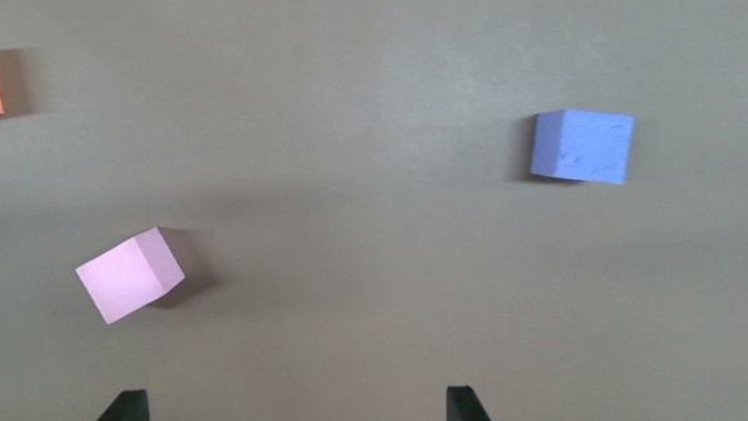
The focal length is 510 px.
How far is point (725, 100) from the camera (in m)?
0.48
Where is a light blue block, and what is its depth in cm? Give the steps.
Location: (581, 145)
Edge pixels: (578, 179), (586, 111)
Size in the image = √((586 - 578)² + (179 - 111)²) = 68 px
Physical size ≈ 5.8 cm
Distance = focal length · physical size / size in the image = 510 · 5.8 / 68 = 43.5 cm
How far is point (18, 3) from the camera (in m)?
0.48
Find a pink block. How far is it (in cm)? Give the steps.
Location: (140, 269)
Edge pixels: (91, 297), (171, 253)
Size in the image = √((171 - 91)² + (297 - 253)²) = 91 px
Physical size ≈ 8.1 cm
Distance = focal length · physical size / size in the image = 510 · 8.1 / 91 = 45.4 cm
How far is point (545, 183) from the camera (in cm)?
49.7
